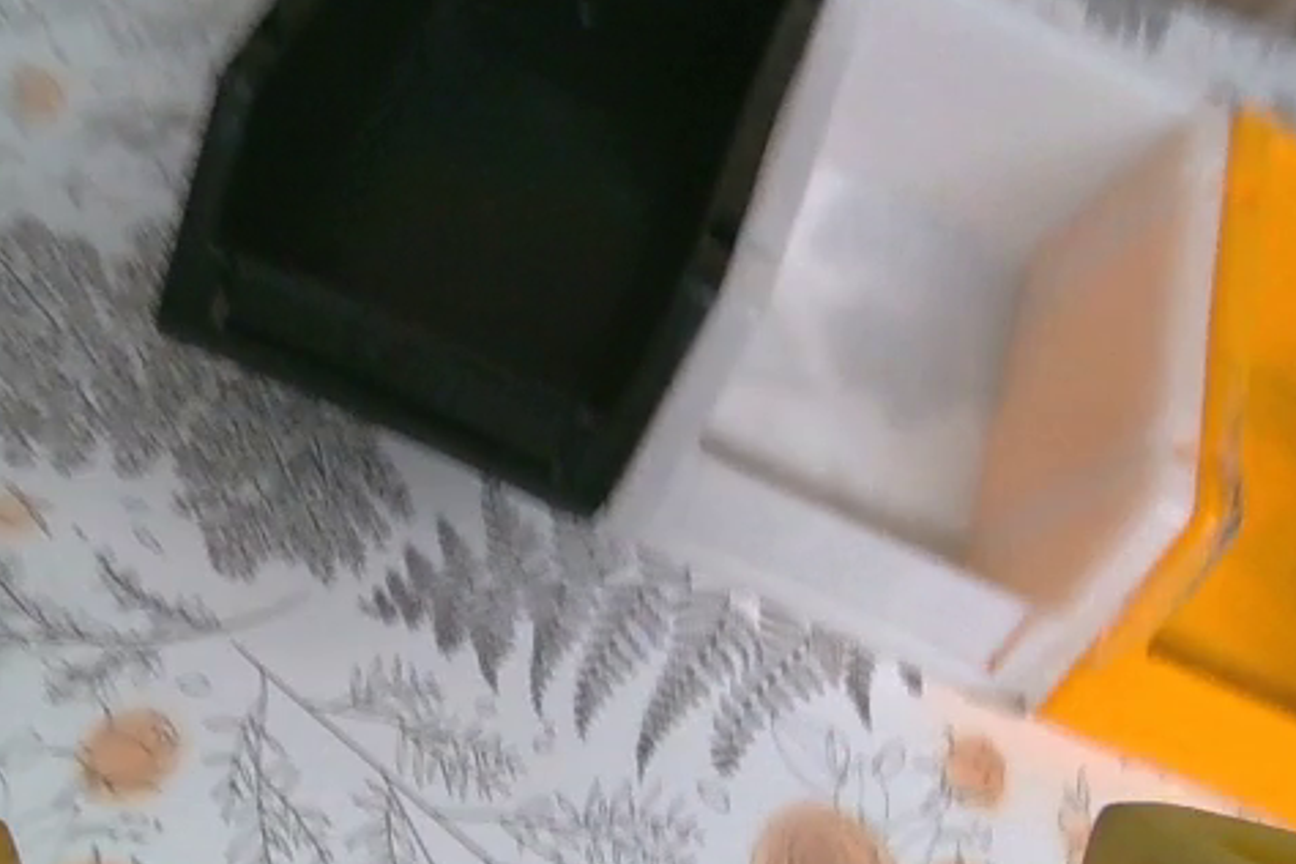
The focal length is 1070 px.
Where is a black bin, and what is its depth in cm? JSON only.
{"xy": [482, 151], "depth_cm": 33.4}
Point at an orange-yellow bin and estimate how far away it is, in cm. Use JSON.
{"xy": [1272, 725], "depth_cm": 26.5}
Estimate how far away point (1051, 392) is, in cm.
31.1
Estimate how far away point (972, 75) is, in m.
0.31
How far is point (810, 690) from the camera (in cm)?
29.2
